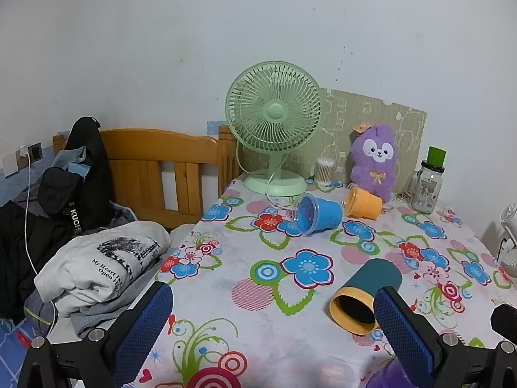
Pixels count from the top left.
how long the blue cup @ (316, 214) in real life
Reply in plain English. close to 9.2 centimeters
Out of the orange cup @ (360, 203) and the purple plush @ (373, 150), which is closer in? Reply in plain English. That's the orange cup.
width of the blue cup @ (316, 214)? Reply in plain English. Just about 6.4 centimeters.
